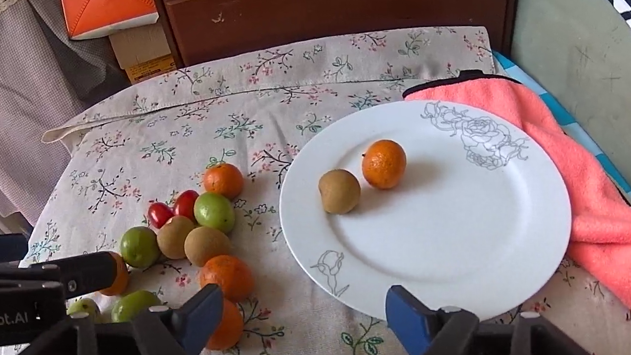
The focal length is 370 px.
To get the white plate at [474, 226] out of the picture by the shortest sideways route, do I slide it right or left?
=> right
After spinning the image half a turn, is the white plate at [474, 226] on the right-hand side?
=> no
Suppose you stand behind the camera facing the same way. Which shoulder, left or right, is the pink towel at [613, 244] closer to?
=> right
